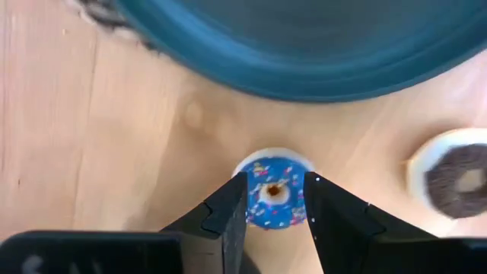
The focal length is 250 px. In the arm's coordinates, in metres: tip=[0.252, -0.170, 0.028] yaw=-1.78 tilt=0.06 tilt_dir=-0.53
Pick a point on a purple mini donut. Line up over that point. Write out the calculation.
Purple mini donut: at (272, 190)
Going straight down, the gripper lands at: (264, 162)
Error right in the image ≈ 0.005 m
Error up in the image ≈ -0.017 m
Image right, in the arm's axes = (cos(yaw), sin(yaw)) = (cos(-1.78), sin(-1.78)) = (-0.208, -0.978)
Image up, in the arm's axes = (-sin(yaw), cos(yaw)) = (0.978, -0.208)
Move = error right × image right + error up × image up = 0.005 × (-0.208, -0.978) + (-0.017) × (0.978, -0.208) = (-0.018, -0.001) m
New position = tip + move = (0.252, -0.170) + (-0.018, -0.001) = (0.234, -0.171) m
Distance to move = √((-0.018)² + (-0.001)²) = 0.018 m
Already lined up (within 0.02 m)? 0.018 < 0.02, so yes
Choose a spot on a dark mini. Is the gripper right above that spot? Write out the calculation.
Dark mini: at (460, 171)
Going straight down, the gripper lands at: (264, 162)
Error right in the image ≈ 0.111 m
Error up in the image ≈ -0.007 m
Image right, in the arm's axes = (cos(yaw), sin(yaw)) = (cos(-1.78), sin(-1.78)) = (-0.208, -0.978)
Image up, in the arm's axes = (-sin(yaw), cos(yaw)) = (0.978, -0.208)
Move = error right × image right + error up × image up = 0.111 × (-0.208, -0.978) + (-0.007) × (0.978, -0.208) = (-0.030, -0.107) m
New position = tip + move = (0.252, -0.170) + (-0.030, -0.107) = (0.222, -0.277) m
Distance to move = √((-0.030)² + (-0.107)²) = 0.111 m
Lined up (within 0.02 m)? 0.111 ≥ 0.02, so no
